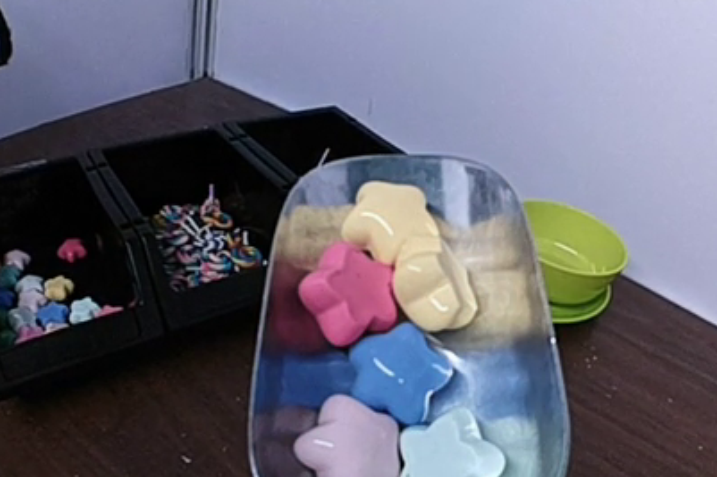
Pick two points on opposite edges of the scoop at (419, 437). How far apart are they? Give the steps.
Physical span: about 5.8 cm
Edge pixels: (249, 437), (569, 437)
Span in the image = 569 - 249 = 320 px
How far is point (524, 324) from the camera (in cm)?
13.1
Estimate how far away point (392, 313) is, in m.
0.136
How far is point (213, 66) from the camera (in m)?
0.829
